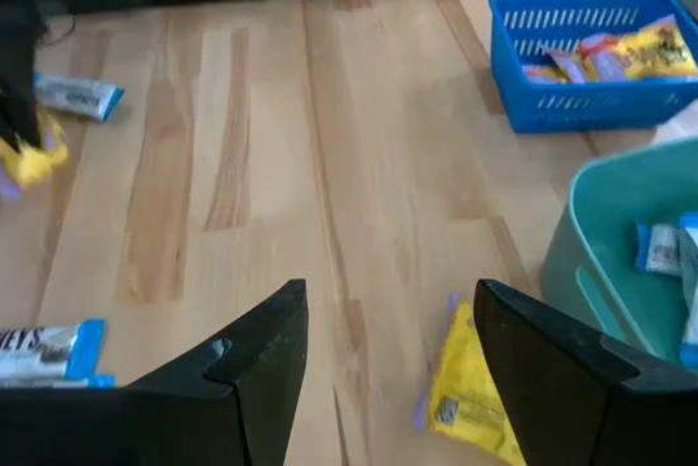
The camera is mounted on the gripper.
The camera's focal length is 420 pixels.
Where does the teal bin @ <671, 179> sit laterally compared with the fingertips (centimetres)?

17.3 cm right

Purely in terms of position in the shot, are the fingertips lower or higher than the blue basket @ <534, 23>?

lower

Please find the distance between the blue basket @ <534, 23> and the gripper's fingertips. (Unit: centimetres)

34.4 cm

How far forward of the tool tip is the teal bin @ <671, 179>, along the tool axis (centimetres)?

14.8 cm

